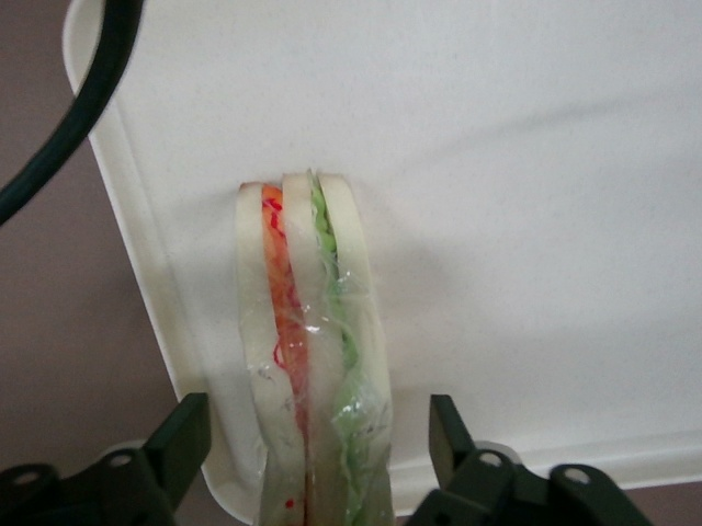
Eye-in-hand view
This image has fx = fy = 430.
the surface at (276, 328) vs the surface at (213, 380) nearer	the surface at (276, 328)
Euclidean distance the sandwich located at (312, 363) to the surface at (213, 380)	87 mm
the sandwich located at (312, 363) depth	151 mm
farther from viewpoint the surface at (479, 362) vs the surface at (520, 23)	the surface at (479, 362)
